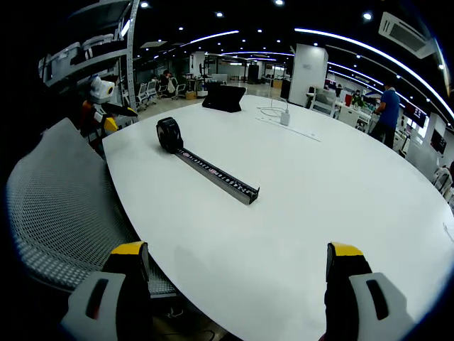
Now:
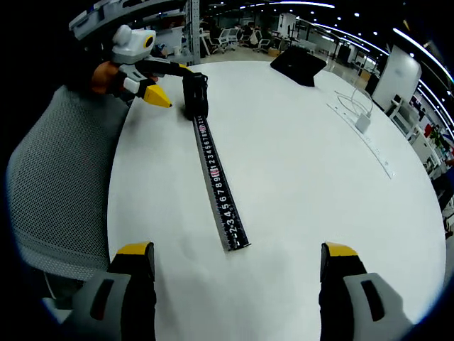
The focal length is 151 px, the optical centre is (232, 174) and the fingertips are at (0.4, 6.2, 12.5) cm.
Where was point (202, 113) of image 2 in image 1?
[180, 146]
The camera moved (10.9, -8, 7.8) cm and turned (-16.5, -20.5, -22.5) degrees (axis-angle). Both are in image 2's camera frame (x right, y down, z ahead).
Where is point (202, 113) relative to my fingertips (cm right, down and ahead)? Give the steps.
Match in image 1: (180, 146)
Lens distortion: small
Without the rotation = (180, 146) rotated by (16.5, 20.5, 22.5) degrees = (257, 91)
Shift in x = 257 - 202 = 55 px
Pixels from centre = 257 - 232 = 25 px
Depth = (focal length × move right - pixels from centre × move ahead) / shift = (151 × 10.9 - 25 × 7.8) / 55 = (1645.9 - 195) / 55 = 1450.9 / 55 = 26.4 cm
Right of the camera ≈ -5.7 cm
Down from the camera ≈ -11.6 cm
From the fingertips = (right, down, depth) - fingertips = (-5.7, -11.6, 26.4) - (0.4, 6.2, 12.5) = (-6.1, -17.8, 13.9) cm
Between the fingers? no
